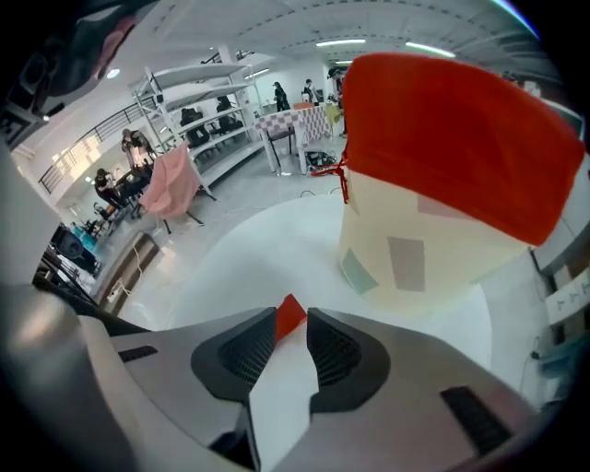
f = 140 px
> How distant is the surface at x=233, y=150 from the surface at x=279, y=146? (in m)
1.028 m.
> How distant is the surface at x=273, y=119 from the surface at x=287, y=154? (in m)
1.062 m.
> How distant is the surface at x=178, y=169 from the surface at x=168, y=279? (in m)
1.109 m.
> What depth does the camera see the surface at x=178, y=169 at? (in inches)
43.4 in.
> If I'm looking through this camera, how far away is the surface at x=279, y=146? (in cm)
268.3 cm.
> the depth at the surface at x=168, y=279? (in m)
1.027 m.
